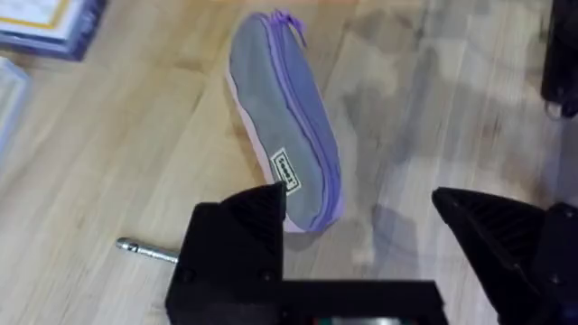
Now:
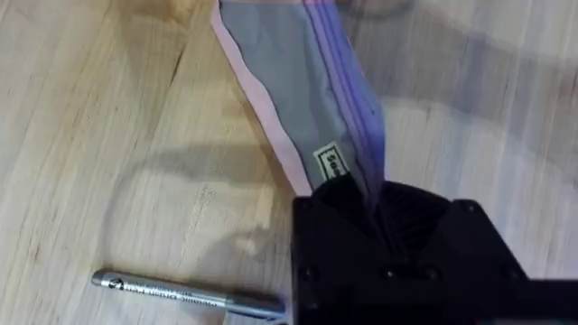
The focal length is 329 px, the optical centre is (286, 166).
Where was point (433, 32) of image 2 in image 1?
[384, 86]
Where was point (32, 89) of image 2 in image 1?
[98, 112]
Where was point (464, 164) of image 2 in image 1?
[406, 181]
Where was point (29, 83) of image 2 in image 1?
[97, 108]
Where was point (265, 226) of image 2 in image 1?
hidden
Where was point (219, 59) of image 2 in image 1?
[226, 98]
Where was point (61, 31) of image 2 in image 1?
[123, 76]
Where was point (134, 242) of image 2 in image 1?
[150, 220]
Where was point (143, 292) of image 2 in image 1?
[151, 255]
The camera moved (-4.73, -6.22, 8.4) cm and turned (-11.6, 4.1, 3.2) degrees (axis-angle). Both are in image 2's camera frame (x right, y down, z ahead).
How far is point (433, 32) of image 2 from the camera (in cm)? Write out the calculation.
Same point in image 1: (384, 86)
Lens distortion: small
Corrected for the turn = (384, 86) rotated by (11.6, -4.1, -3.2) degrees = (358, 8)
Disparity in x = 358 - 433 = -75 px
Pixels from centre = 358 - 286 = 72 px
Depth = (focal length * move right - pixels from centre * move ahead) / disparity = (329 * (-4.73) - 72 * 8.4) / (-75) = (-1556.17 - 604.8) / (-75) = -2160.97 / (-75) = 28.8 cm
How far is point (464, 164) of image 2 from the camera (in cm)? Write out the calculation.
Same point in image 1: (406, 181)
Lens distortion: small
Corrected for the turn = (406, 181) rotated by (11.6, -4.1, -3.2) degrees = (380, 108)
Disparity in x = 380 - 464 = -84 px
Pixels from centre = 380 - 286 = 94 px
Depth = (focal length * move right - pixels from centre * move ahead) / disparity = (329 * (-4.73) - 94 * 8.4) / (-84) = (-1556.17 - 789.6) / (-84) = -2345.77 / (-84) = 27.9 cm
